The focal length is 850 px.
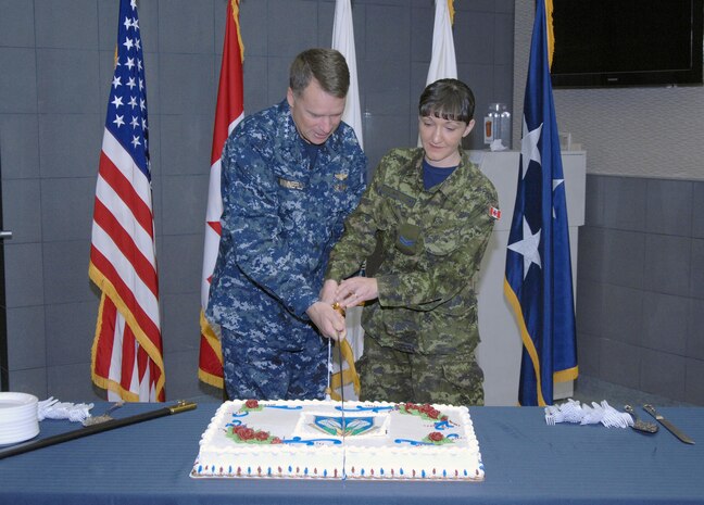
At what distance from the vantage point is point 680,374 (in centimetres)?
425

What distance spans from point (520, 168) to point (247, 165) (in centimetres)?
147

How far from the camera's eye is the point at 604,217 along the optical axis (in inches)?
181

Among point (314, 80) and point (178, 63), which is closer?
point (314, 80)

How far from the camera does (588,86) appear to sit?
4.50 metres

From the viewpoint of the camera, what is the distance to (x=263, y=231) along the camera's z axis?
240 centimetres

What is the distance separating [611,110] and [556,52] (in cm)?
43

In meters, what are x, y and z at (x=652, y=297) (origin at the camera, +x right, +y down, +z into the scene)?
(1.55, 0.23, 4.37)

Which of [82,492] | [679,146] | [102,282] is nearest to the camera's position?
[82,492]

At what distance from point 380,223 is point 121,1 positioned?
5.50ft

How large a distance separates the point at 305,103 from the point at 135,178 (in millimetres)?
1454

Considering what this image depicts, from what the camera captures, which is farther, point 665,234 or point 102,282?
point 665,234

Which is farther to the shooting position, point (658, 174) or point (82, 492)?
point (658, 174)

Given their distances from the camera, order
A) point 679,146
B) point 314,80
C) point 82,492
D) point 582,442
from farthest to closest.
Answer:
1. point 679,146
2. point 314,80
3. point 582,442
4. point 82,492

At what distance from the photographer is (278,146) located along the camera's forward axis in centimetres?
246

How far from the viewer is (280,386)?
2.58m

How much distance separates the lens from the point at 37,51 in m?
3.84

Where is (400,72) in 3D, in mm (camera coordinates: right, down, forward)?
(266, -994, 4656)

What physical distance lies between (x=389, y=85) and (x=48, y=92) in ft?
5.85

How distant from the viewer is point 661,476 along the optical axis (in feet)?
5.56

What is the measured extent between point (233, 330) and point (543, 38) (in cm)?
178

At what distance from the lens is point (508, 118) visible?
4.85 meters

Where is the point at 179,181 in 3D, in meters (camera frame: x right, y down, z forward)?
(-0.86, -0.35, 4.23)
